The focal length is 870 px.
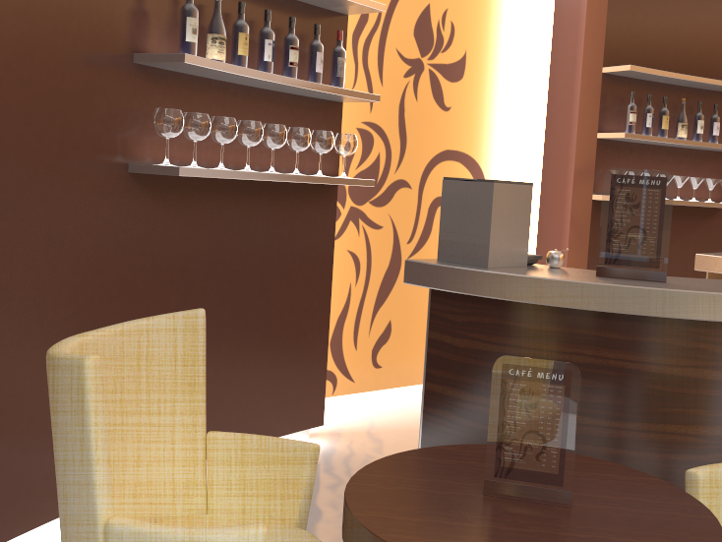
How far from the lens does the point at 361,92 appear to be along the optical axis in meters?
4.21

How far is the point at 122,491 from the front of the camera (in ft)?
7.58

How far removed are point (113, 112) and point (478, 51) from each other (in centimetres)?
344

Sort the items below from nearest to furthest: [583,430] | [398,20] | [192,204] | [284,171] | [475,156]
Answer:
1. [583,430]
2. [192,204]
3. [284,171]
4. [398,20]
5. [475,156]

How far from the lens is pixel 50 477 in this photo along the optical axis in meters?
3.24

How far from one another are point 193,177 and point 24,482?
1.37 metres

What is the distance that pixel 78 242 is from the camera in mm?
3233

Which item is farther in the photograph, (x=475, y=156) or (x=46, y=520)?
(x=475, y=156)

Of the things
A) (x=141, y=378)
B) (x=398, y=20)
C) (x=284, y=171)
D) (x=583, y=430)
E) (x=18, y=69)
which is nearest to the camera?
(x=141, y=378)

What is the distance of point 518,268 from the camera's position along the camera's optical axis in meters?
3.41

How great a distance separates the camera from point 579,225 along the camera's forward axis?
601 cm

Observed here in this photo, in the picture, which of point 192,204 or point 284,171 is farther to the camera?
point 284,171

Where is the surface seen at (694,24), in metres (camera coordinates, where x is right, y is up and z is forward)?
(2.43, 1.80, 6.16)

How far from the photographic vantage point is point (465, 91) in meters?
6.09

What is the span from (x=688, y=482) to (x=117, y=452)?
1.52 metres

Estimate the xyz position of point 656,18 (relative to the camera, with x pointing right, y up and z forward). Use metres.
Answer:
(2.09, 1.79, 6.00)

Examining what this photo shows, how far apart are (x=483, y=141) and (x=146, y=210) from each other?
3.30m

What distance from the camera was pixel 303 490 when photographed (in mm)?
2402

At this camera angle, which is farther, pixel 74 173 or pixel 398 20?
pixel 398 20

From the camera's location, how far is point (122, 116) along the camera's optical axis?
3362 mm

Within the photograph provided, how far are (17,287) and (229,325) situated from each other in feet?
3.95

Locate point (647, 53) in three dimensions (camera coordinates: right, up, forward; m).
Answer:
(2.02, 1.53, 6.00)

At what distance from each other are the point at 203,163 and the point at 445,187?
107cm
